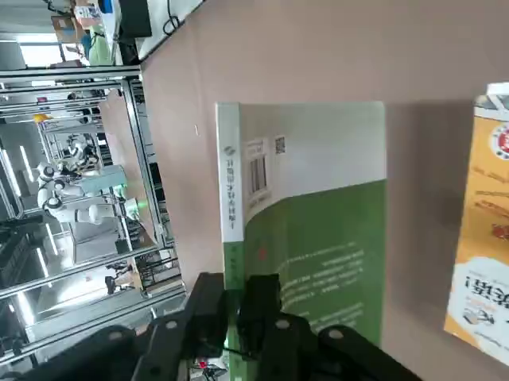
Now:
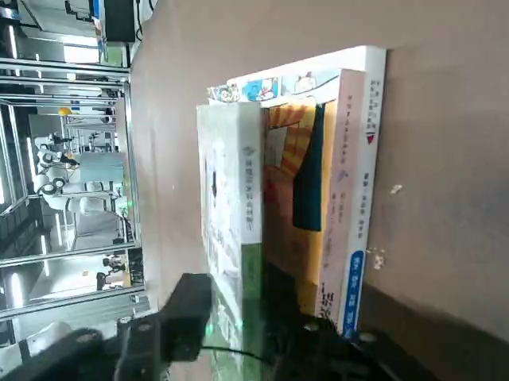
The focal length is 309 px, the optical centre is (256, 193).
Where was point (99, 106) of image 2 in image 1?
[77, 108]
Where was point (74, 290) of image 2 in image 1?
[82, 296]
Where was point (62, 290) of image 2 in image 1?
[69, 298]
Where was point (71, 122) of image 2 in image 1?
[47, 128]
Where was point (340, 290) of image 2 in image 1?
out of view
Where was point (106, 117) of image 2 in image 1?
[85, 117]
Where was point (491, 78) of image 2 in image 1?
out of view
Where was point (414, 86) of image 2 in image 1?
out of view
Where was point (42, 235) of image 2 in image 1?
[37, 247]
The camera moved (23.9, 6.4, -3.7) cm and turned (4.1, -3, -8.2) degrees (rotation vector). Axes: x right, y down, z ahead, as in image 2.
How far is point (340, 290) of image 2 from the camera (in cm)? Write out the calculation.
In image 1: out of view, so can't triangulate
Depth by eye ≈ 16.1 cm
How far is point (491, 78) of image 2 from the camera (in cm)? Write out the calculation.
In image 1: out of view, so can't triangulate
Depth by eye ≈ 10.2 cm
